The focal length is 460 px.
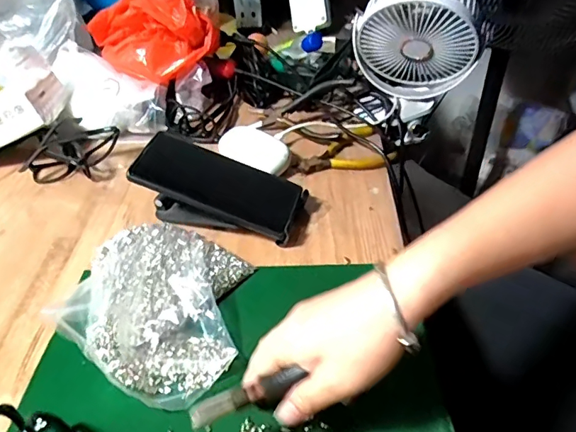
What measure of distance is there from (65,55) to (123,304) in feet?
1.451

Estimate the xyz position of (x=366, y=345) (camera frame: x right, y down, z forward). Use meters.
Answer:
(0.043, 0.072, 0.257)

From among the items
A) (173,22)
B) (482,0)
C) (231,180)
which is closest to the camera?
(231,180)

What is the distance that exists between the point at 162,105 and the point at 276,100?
0.536 feet

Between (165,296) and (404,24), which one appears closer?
(165,296)

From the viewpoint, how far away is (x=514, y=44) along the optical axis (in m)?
0.973

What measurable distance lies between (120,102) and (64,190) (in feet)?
0.445

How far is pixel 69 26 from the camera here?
0.658 metres

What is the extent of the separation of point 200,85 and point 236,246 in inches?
11.41

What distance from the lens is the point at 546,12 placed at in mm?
869

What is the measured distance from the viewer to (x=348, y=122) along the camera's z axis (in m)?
0.612

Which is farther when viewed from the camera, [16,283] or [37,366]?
[16,283]

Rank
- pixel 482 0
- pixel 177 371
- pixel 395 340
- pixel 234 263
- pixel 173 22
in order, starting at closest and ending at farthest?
1. pixel 395 340
2. pixel 177 371
3. pixel 234 263
4. pixel 173 22
5. pixel 482 0

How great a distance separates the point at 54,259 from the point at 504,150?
4.116 ft

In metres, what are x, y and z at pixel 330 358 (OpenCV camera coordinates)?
(0.024, 0.080, 0.260)

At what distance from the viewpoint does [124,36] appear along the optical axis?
0.660m

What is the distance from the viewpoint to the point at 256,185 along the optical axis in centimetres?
47.7

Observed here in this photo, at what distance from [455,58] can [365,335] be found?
453mm

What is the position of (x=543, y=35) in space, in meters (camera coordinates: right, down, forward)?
(0.514, -0.362, 0.933)

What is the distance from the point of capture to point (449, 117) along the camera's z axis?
1.399m

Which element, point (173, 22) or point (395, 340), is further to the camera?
point (173, 22)

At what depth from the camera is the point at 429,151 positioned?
4.808ft

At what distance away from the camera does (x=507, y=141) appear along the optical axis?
4.381 ft
